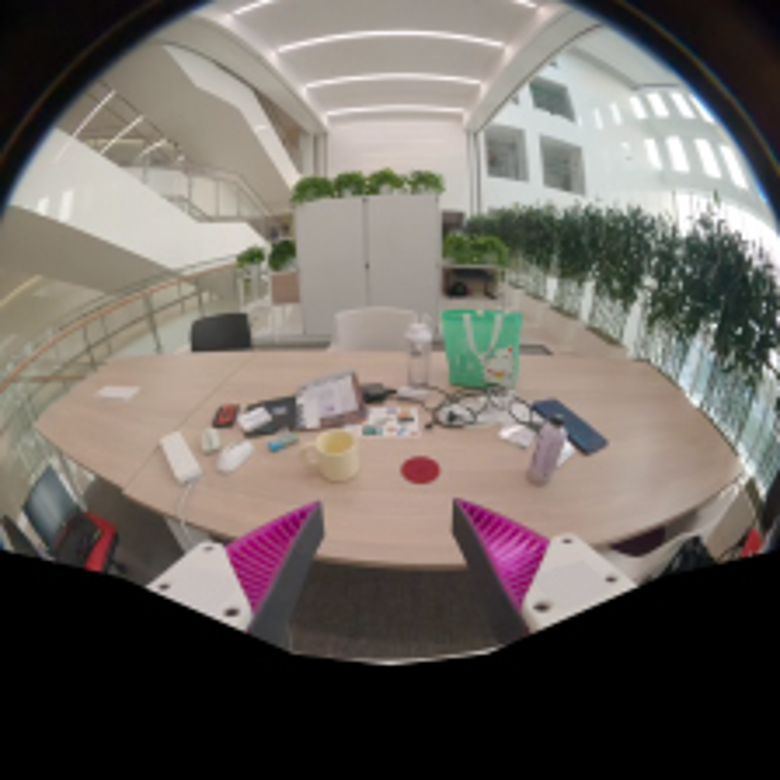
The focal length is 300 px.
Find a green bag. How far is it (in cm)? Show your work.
Location: (482, 346)
Edges: (447, 348), (517, 348)
Span in pixels = 517 - 447 = 70 px
Physical span ≈ 23.6 cm
Depth = focal length × physical span / span in pixels = 300 × 23.6 / 70 = 101.1 cm
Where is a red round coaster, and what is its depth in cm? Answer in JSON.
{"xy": [416, 468], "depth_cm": 69.4}
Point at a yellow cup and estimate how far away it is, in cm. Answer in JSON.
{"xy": [336, 443], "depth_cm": 69.7}
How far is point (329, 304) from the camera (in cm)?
323.4
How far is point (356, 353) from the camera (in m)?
1.356
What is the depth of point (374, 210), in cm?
278.3
